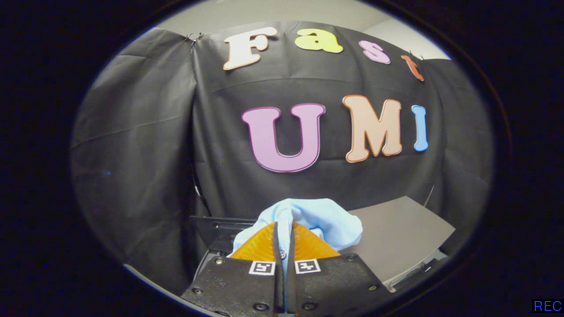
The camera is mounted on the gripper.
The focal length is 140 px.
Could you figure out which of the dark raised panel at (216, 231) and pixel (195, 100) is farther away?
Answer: pixel (195, 100)
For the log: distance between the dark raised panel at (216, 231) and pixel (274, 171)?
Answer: about 34.7 cm
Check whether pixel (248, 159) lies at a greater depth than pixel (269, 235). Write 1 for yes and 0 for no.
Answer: 1
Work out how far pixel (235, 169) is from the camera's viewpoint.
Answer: about 57.2 cm
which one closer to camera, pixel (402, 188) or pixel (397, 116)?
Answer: pixel (397, 116)
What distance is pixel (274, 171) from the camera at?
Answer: about 57.0 cm
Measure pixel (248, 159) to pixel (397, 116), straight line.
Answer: about 70.1 cm
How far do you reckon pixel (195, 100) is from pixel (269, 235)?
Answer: about 64.4 cm
